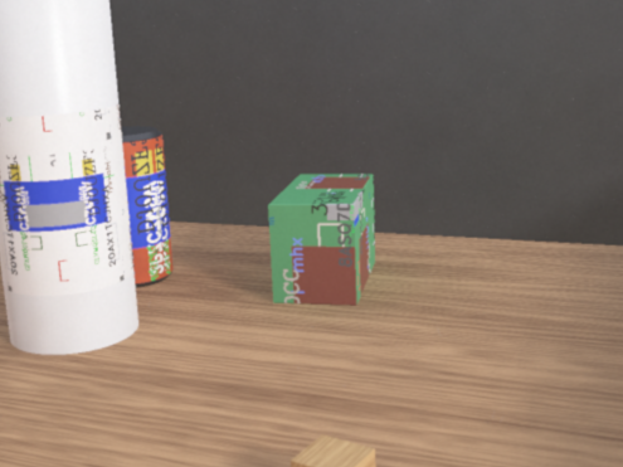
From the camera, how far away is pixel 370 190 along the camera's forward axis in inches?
27.54

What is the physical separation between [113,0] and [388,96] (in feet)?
1.21

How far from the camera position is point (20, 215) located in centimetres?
53.8

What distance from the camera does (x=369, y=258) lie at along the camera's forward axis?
2.282 ft

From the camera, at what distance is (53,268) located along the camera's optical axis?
544 mm

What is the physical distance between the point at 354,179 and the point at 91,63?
0.25 metres

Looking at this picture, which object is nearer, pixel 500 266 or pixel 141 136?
pixel 141 136

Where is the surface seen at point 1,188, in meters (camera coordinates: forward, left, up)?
(0.540, 0.195, 0.029)

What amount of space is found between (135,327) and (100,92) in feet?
0.54

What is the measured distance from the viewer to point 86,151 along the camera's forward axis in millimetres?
537

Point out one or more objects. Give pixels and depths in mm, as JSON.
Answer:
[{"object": "box", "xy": [322, 239], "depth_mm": 622}]

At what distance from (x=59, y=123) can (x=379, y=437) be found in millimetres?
266

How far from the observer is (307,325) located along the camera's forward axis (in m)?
0.60

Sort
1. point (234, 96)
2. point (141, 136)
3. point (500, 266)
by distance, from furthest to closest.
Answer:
point (234, 96) > point (500, 266) > point (141, 136)

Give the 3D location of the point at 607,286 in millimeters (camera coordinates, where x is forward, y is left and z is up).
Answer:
(653, -215, -38)

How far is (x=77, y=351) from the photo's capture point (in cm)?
56.0

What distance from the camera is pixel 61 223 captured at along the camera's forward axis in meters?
0.54
